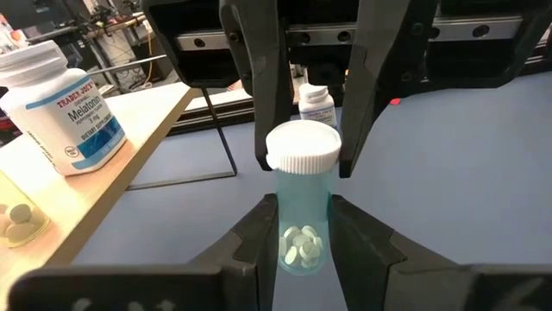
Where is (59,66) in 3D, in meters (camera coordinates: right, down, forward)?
(-0.141, -0.059, 0.178)

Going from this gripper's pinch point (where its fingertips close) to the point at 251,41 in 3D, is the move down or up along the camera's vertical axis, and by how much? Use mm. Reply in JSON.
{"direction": "up", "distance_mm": 69}

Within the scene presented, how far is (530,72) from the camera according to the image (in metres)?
0.439

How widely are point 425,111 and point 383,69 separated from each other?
375 millimetres

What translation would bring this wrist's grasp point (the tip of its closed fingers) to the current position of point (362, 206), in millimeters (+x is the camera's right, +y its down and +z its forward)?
(83, 35, 198)

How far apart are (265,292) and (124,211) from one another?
40.2 cm

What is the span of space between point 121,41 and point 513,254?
14.673 ft

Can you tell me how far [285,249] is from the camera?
10.1 centimetres

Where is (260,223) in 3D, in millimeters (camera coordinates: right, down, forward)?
(-5, 19, 80)

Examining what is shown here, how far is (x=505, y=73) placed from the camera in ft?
0.439

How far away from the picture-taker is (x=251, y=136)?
49.0 cm

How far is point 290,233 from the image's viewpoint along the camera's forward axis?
3.92 inches

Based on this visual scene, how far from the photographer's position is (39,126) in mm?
175

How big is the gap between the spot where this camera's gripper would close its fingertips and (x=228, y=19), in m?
0.090

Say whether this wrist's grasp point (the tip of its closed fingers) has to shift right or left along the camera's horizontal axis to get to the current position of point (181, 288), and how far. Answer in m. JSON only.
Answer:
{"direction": "left", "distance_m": 0.023}

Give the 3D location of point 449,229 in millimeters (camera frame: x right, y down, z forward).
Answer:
(162, 67, 261)

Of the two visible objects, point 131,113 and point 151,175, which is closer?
point 131,113

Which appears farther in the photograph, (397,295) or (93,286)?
(397,295)

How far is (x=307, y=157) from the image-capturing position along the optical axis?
84 millimetres

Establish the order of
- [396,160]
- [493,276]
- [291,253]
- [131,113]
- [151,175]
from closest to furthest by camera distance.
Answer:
[493,276]
[291,253]
[131,113]
[396,160]
[151,175]

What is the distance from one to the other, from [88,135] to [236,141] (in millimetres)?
302

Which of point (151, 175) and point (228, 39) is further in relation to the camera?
point (151, 175)

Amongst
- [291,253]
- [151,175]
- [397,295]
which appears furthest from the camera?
[151,175]

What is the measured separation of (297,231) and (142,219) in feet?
1.132

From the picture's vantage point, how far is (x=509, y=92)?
41.4 centimetres

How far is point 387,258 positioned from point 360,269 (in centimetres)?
1.5

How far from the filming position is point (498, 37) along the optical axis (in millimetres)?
124
